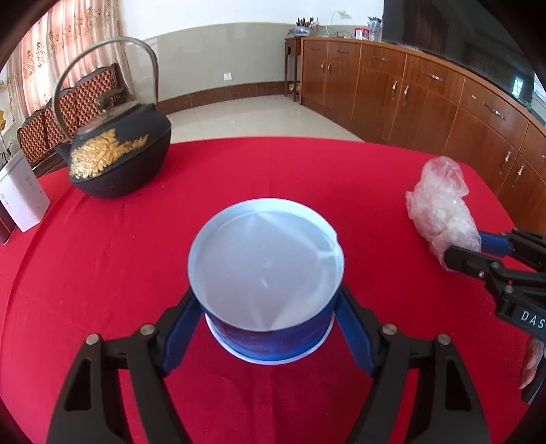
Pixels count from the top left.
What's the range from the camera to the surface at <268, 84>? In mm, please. 2001 mm
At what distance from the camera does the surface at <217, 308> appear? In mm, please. 81 mm
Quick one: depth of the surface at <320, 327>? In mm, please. 93 mm
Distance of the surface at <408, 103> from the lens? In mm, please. 803 mm
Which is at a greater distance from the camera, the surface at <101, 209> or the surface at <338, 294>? The surface at <101, 209>
